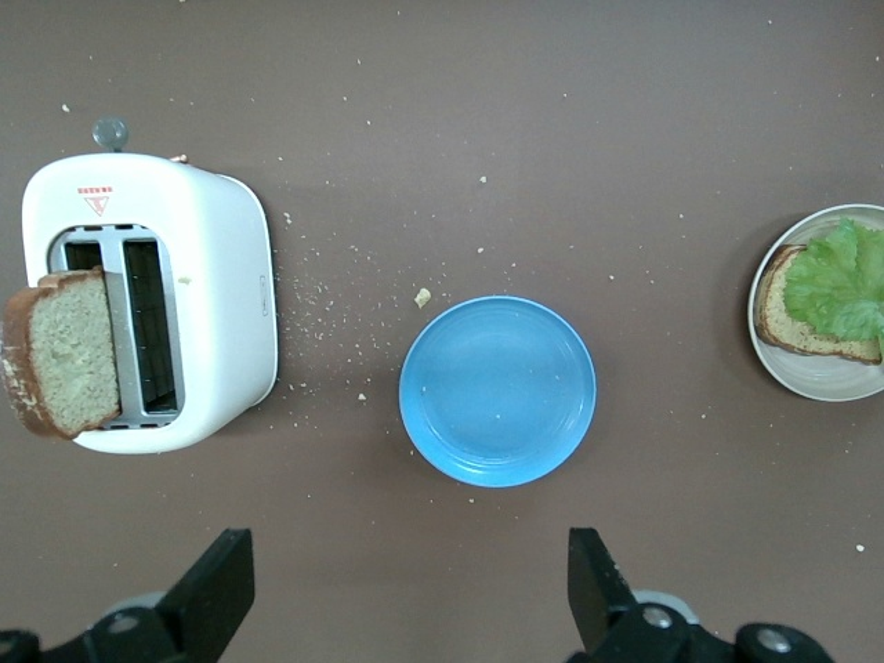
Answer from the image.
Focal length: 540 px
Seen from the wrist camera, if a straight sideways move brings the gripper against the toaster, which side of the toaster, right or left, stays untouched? left
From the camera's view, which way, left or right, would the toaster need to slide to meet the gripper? right
